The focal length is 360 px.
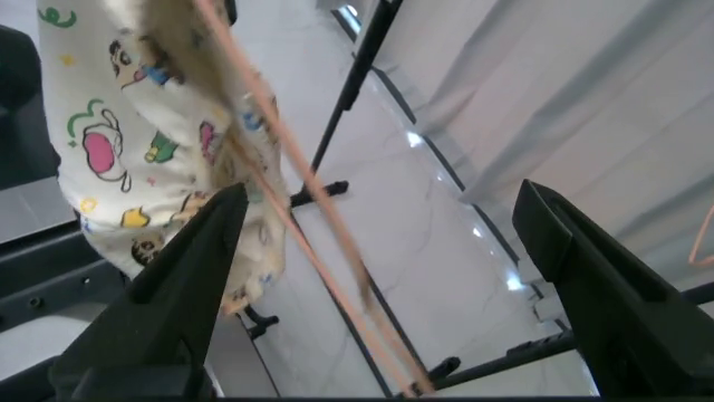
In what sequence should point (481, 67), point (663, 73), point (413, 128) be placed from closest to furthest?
1. point (663, 73)
2. point (481, 67)
3. point (413, 128)

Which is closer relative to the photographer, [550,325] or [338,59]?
[550,325]

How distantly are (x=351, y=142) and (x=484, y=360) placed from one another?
38.29 inches

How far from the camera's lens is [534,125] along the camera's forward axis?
1299mm

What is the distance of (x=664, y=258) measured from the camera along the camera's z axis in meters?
1.030

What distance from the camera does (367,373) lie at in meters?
1.052

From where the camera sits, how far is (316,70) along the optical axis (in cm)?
173.4

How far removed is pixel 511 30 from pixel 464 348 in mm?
1125

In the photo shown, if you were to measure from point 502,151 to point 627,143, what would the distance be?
1.317 ft

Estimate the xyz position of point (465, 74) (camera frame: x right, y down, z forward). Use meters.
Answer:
(0.458, -0.524, 1.491)

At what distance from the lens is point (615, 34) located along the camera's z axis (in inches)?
40.41

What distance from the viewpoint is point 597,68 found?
3.593 ft

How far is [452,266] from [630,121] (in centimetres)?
74.3

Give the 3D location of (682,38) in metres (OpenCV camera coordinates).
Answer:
(0.844, -0.419, 0.921)

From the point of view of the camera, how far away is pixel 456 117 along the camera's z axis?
5.296ft

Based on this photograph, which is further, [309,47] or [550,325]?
[309,47]

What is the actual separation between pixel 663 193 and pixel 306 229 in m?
1.094

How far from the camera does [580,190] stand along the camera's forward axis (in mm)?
1275

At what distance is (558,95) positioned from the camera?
3.958 ft

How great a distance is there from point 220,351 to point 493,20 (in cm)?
137.6

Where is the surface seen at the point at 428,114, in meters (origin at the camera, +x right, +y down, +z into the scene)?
(0.340, -0.398, 1.664)

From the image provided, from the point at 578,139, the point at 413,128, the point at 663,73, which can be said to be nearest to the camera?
the point at 663,73

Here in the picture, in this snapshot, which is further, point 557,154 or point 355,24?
point 355,24
